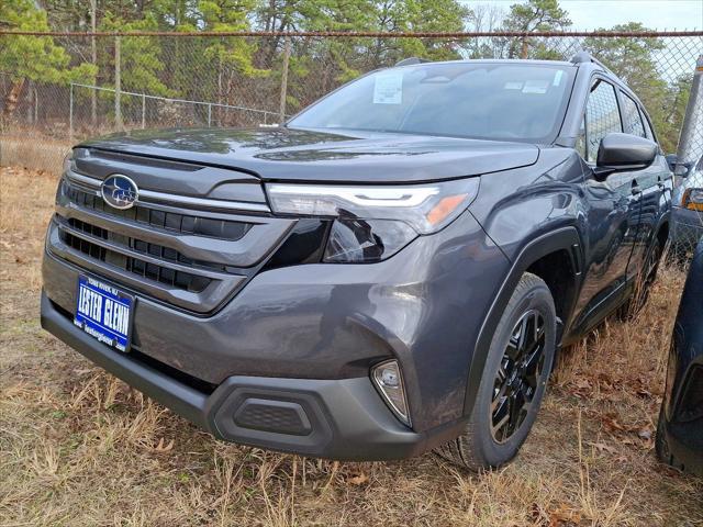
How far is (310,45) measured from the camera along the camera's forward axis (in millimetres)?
11469

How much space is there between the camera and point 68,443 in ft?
6.94

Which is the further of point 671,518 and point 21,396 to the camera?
point 21,396

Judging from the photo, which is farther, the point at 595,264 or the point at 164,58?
the point at 164,58

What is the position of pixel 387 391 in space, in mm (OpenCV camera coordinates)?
(93, 335, 1499)

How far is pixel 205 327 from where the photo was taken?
1.51m

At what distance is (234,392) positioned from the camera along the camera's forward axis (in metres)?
1.52

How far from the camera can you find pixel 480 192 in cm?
166

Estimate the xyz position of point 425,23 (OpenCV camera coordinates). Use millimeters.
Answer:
(3629, -11746, 28031)

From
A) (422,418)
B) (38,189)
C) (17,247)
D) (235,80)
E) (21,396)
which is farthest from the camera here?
(235,80)

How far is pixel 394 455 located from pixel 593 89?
2098 millimetres

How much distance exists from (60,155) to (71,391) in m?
8.25

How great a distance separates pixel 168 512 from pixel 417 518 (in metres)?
0.78

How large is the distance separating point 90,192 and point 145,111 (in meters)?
11.7

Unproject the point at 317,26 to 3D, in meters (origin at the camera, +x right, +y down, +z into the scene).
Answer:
(-1.43, -10.09, 24.41)

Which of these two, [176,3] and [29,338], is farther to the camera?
[176,3]

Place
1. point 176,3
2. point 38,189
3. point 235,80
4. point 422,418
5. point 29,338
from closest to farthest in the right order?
point 422,418
point 29,338
point 38,189
point 235,80
point 176,3

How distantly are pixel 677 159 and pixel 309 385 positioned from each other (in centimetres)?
572

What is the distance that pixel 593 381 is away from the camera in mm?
2930

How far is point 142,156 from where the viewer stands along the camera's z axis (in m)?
1.75

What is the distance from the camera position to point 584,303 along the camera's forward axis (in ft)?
8.34

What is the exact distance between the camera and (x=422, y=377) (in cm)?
149

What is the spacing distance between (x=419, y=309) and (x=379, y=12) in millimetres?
27655
